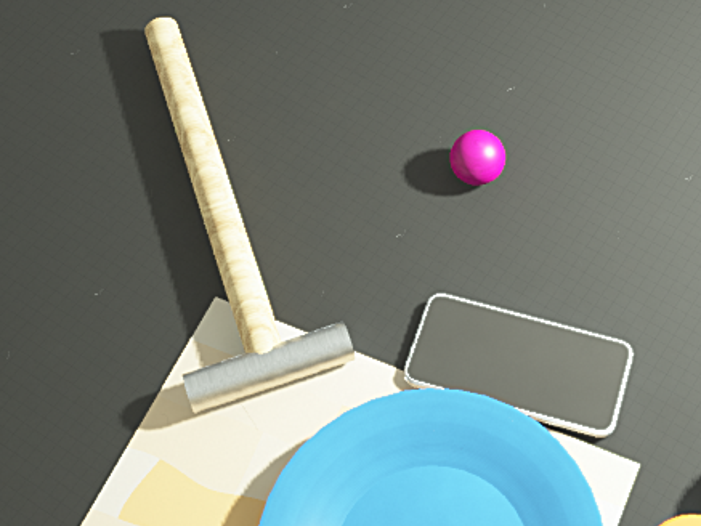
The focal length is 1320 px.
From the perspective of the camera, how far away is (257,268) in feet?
3.020

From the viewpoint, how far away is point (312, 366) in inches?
34.49

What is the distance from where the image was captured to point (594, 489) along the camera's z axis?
2.753 ft

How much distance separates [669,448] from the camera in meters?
0.850

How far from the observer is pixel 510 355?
88.0 cm

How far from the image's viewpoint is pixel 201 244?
951 mm

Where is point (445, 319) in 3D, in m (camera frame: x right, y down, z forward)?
(0.064, 0.039, 0.896)

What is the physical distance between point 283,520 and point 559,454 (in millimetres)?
177

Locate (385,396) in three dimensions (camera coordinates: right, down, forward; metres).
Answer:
(0.023, 0.086, 0.857)

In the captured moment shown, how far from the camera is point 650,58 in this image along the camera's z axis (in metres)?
1.001

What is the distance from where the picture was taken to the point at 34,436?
89.1 centimetres

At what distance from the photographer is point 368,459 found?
852 millimetres

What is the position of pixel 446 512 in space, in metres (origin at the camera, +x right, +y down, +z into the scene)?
(0.061, 0.157, 0.837)
